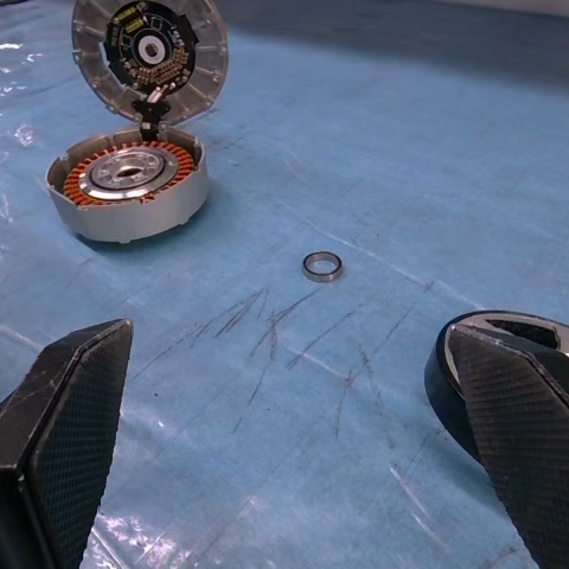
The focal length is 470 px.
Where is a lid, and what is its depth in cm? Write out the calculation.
Location: (138, 50)
Edges: (76, 62), (227, 62)
Size in pixels = 227 - 76 = 151 px
Real size ≈ 8.7 cm
Distance from the camera = focal length × real size / size in pixels = 470 × 8.7 / 151 = 27.1 cm
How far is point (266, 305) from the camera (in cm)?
21.8
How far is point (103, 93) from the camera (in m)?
0.28
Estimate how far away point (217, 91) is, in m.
0.28
